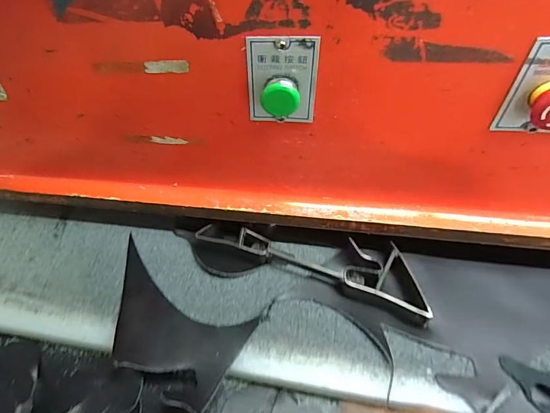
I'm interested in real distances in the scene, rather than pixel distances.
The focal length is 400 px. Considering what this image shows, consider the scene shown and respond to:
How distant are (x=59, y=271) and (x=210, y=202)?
226mm

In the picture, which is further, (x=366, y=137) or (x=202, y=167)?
(x=202, y=167)

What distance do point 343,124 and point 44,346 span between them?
1.459 feet

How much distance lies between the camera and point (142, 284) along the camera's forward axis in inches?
19.40

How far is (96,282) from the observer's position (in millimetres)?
490

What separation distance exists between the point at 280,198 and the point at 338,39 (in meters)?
0.211

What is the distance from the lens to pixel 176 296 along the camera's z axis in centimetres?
48.5

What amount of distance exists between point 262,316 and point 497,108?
309 millimetres

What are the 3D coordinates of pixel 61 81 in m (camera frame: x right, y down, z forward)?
(-0.215, -0.126, 0.364)

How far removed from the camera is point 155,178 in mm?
477

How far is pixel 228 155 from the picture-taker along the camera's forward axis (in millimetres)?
439

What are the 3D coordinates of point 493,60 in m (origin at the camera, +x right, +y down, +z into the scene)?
(0.166, -0.114, 0.327)

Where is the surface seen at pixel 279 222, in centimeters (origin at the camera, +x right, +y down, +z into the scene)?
(0.3, 1.9, 50.2)

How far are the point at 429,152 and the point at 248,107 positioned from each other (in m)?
0.181

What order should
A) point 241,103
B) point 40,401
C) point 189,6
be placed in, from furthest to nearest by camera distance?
point 40,401 > point 241,103 > point 189,6

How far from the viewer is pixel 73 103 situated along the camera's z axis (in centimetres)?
38.9

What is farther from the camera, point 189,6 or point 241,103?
point 241,103

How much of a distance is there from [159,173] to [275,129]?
16.3 centimetres

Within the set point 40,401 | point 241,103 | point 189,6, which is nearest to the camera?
point 189,6

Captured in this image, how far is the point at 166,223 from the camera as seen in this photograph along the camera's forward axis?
0.525 metres

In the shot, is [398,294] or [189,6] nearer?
[189,6]

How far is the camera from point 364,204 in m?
0.480

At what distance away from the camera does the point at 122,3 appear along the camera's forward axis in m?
0.298
